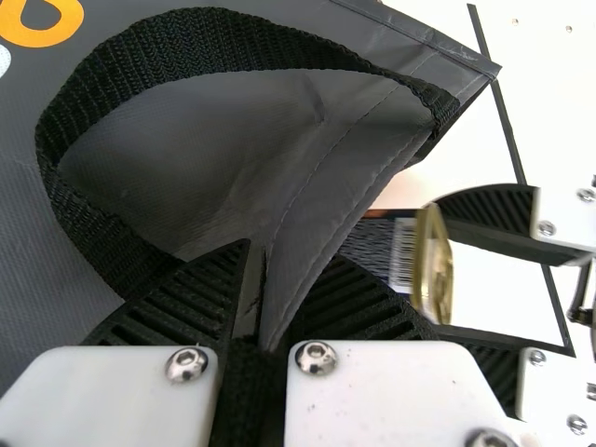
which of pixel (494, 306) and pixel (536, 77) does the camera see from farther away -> pixel (536, 77)
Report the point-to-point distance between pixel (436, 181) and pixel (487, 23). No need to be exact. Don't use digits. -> twenty-eight centimetres
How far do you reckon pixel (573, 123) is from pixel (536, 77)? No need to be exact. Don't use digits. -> nine centimetres
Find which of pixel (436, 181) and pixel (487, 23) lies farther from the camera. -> pixel (487, 23)
